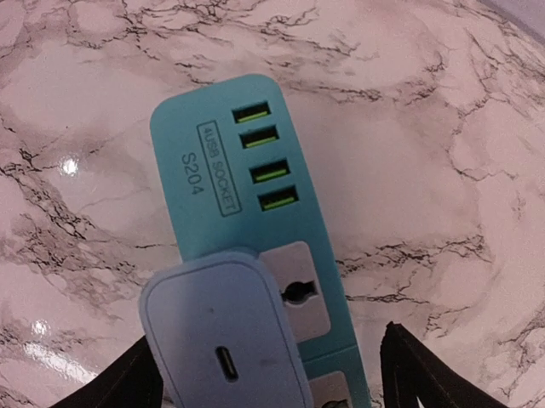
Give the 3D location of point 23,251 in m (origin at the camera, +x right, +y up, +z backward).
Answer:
(-0.132, -0.027, -0.121)

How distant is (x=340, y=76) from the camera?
13.2 centimetres

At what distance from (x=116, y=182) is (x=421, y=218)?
5.72 inches

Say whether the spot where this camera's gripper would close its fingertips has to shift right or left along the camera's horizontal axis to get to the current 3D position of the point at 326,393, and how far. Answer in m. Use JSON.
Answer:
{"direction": "right", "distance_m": 0.021}

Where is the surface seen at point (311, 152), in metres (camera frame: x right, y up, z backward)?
(0.020, 0.022, -0.128)

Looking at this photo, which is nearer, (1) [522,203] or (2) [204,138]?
(2) [204,138]

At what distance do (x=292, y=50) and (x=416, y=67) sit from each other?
69 millimetres

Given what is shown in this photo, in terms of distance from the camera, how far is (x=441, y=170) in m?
0.13

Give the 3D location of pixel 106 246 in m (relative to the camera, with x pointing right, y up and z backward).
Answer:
(-0.074, -0.021, -0.123)

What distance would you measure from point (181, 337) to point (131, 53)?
0.14 m

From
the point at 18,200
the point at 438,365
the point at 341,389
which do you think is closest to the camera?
the point at 438,365

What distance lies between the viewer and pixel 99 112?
12.8 cm

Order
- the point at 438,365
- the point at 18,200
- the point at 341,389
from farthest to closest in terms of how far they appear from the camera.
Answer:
the point at 18,200 → the point at 341,389 → the point at 438,365

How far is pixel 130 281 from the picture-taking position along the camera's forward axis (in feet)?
0.40

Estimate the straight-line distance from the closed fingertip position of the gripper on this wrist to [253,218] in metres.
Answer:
0.05

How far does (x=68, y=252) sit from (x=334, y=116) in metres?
0.14

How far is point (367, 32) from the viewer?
0.444 ft

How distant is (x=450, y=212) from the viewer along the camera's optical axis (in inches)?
5.01

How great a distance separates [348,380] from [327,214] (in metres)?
0.07

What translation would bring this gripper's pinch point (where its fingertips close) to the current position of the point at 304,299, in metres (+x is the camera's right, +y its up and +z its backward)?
(0.012, 0.019, -0.001)

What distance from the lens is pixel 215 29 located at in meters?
0.13

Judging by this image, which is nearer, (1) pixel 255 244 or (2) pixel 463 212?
(1) pixel 255 244

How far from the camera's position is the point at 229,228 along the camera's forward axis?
0.09 meters

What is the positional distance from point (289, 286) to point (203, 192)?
42 millimetres

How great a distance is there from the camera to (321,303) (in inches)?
3.63

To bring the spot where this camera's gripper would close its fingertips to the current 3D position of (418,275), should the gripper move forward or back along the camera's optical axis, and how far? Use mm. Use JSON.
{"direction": "forward", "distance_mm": 31}

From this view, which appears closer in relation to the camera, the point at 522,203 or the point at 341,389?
the point at 341,389
